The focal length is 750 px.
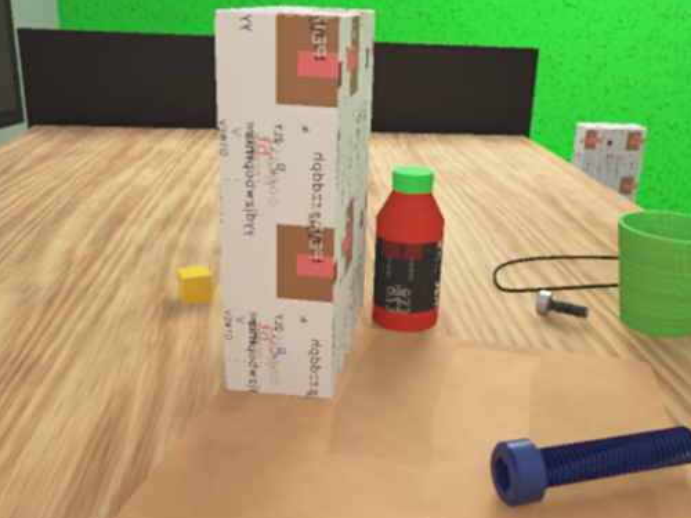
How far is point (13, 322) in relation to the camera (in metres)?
0.546

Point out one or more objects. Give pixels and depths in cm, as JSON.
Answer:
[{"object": "cube", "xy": [195, 285], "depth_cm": 58.2}, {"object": "box", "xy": [292, 191], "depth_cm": 41.3}, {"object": "bolt", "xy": [585, 462], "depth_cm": 36.1}]

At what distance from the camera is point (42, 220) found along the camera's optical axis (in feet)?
2.546

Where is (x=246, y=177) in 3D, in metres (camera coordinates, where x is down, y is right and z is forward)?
(-0.045, -0.054, 0.414)

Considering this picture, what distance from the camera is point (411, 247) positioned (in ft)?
1.715

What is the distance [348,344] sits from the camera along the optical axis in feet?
1.702

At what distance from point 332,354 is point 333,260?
0.060 meters

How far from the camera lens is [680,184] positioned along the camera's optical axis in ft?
8.860

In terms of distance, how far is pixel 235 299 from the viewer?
44.0 cm

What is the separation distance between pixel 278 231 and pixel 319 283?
38 mm

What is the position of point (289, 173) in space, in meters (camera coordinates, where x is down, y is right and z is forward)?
(-0.046, -0.030, 0.410)

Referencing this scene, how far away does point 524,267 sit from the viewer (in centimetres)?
68.3

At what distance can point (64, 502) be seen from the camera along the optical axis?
36.1cm

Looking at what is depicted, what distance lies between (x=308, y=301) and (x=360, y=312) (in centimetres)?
14.2
